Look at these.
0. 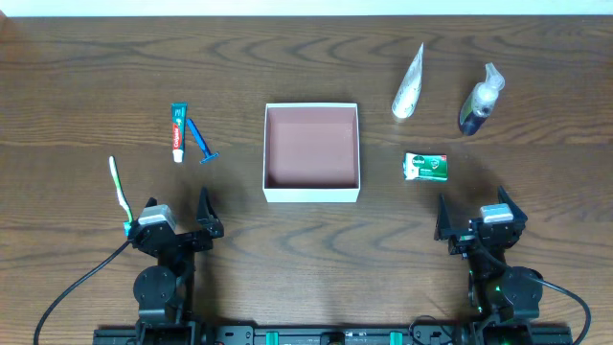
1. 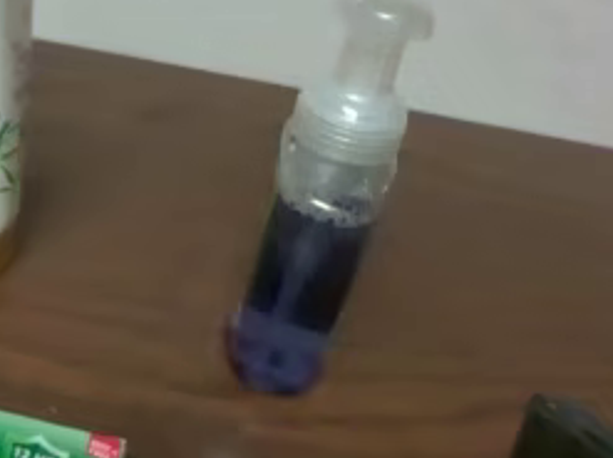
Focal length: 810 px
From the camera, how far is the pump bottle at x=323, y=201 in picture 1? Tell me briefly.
I'd estimate 304 millimeters.

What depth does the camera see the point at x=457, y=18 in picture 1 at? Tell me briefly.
Depth: 607 millimeters.

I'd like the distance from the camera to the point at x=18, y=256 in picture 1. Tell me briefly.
Somewhere near 373 millimeters.

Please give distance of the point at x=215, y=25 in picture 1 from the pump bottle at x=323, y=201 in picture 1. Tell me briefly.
I'd say 326 millimeters.

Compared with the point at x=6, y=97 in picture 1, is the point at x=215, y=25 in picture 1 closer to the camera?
Nope.

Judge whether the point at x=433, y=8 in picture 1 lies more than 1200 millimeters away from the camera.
Nope.

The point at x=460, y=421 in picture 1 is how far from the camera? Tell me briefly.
About 377 millimeters.

